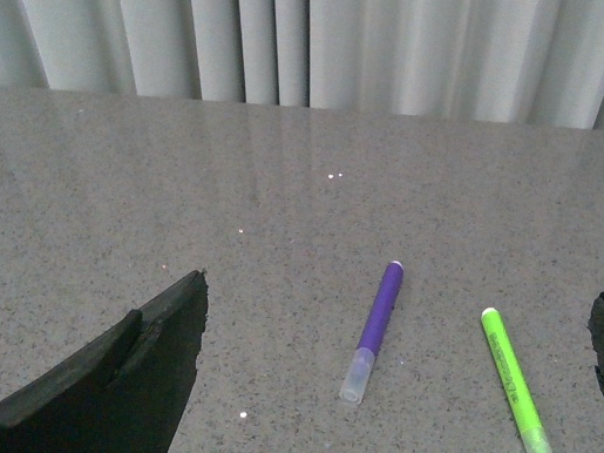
the purple pen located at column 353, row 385 approach depth from the fingertips:
0.135m.
lateral and vertical fingertip move to the purple pen:
Left: 0.009m, down: 0.208m.
the green marker lateral side relative to the gripper:
Right.
range to the green marker:
0.322m.
TCP vertical move in camera frame for the green marker:
Down.
